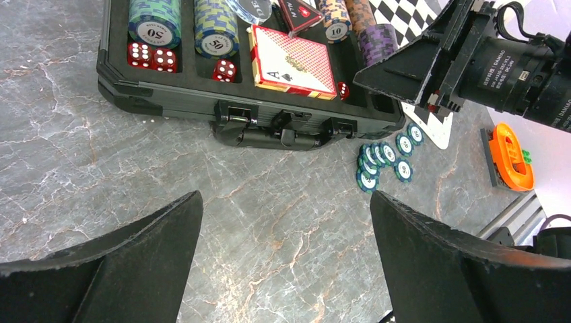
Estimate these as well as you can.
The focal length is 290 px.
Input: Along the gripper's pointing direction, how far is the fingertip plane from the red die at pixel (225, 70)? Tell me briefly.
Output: 15.0 cm forward.
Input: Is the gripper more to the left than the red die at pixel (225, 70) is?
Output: No.
